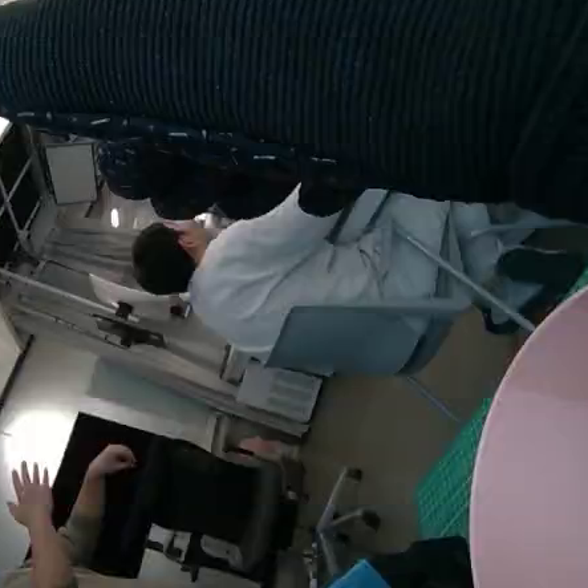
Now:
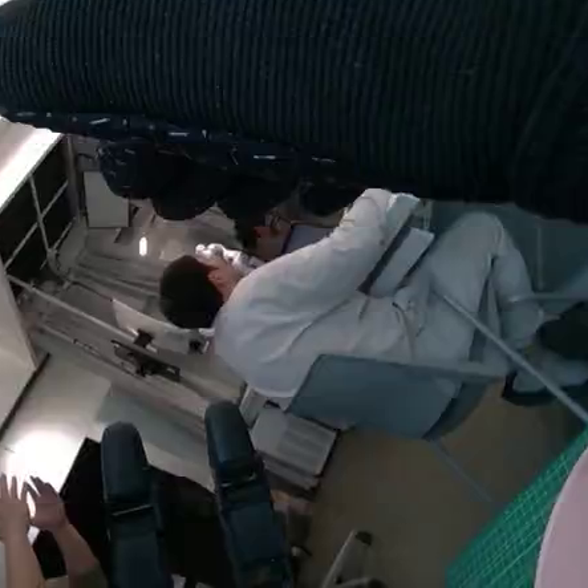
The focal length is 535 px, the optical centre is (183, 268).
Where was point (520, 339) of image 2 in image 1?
[482, 271]
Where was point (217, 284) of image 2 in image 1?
[187, 248]
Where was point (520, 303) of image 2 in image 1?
[480, 236]
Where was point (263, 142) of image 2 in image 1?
on the gripper
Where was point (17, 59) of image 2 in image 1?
on the gripper
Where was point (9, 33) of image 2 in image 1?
on the gripper
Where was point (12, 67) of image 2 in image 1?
on the gripper
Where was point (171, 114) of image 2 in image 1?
on the gripper
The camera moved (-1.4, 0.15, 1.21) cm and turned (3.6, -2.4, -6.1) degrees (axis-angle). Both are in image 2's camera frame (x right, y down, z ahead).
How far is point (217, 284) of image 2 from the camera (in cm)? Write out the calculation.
In image 1: (187, 248)
Lens distortion: small
Corrected for the turn = (187, 248) rotated by (-3.6, 2.4, 6.1) degrees = (210, 283)
Disparity in x = 210 - 217 = -7 px, too small to triangulate
Estimated depth ~ 116.4 cm
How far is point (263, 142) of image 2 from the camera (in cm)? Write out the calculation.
In image 1: it moves with the camera, so can't triangulate
Estimated depth ~ 7.4 cm
